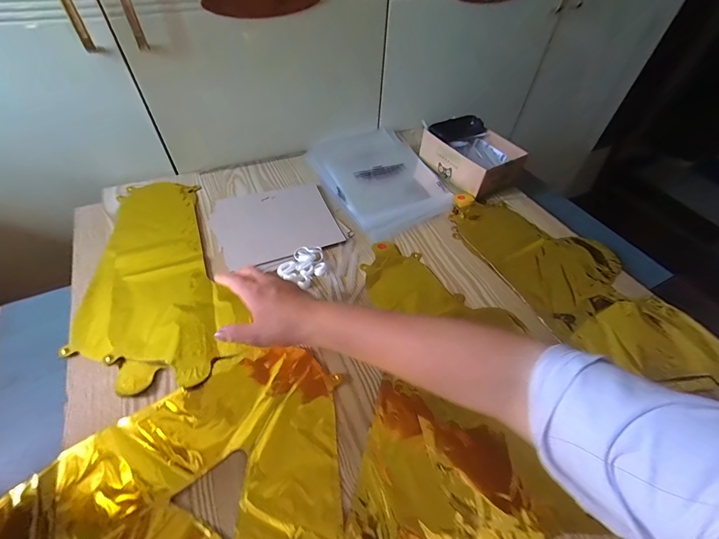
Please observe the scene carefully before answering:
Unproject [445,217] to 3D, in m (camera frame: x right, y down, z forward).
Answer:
(0.166, -0.099, 0.633)

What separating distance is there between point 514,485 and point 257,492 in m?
0.269

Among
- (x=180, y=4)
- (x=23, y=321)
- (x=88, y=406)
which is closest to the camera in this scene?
(x=88, y=406)

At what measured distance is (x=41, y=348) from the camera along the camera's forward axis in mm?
424

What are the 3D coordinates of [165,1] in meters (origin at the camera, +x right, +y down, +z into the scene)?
(-0.285, -0.395, 0.486)

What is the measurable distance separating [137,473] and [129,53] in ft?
1.927

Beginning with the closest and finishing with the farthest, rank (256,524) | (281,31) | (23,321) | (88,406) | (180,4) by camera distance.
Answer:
(256,524) < (88,406) < (23,321) < (180,4) < (281,31)

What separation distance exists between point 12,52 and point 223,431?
63.9cm

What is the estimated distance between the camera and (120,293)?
0.475 metres

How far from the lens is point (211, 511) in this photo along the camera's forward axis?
1.058ft

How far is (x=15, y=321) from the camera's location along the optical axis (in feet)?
1.494

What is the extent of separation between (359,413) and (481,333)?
0.615ft

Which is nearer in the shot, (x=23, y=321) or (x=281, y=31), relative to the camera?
(x=23, y=321)

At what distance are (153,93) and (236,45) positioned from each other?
16.5 cm

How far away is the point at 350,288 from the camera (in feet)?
1.657

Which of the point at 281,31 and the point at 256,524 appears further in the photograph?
the point at 281,31

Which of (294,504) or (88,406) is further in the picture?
(88,406)

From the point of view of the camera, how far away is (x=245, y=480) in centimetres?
33.9

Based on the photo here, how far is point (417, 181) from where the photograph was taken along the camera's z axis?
2.535 feet

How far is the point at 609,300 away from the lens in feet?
1.726

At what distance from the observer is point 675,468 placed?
188mm

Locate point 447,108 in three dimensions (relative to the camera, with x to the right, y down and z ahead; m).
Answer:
(0.318, -0.577, 1.181)

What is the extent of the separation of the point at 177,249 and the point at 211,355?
0.692 feet
